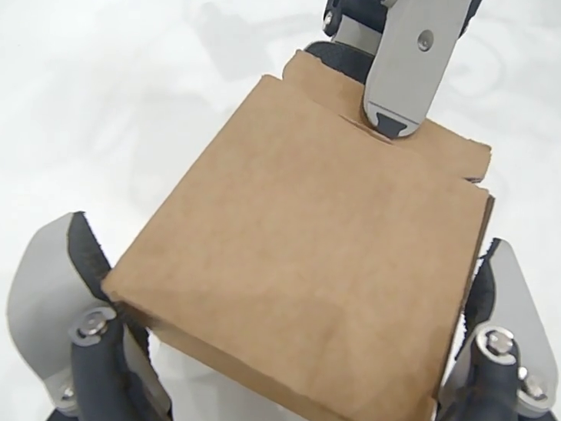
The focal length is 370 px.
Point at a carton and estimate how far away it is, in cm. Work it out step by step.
Position in the image: (310, 252)
Edge pixels: (188, 171), (457, 315)
Size in the image = sqrt((457 - 188)^2 + (315 - 171)^2) = 305 px
True size ≈ 8.1 cm
Depth = focal length * true size / size in the image = 370 * 8.1 / 305 = 9.8 cm
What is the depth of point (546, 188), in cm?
22.8
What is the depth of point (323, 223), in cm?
9.7
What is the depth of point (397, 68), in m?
0.12
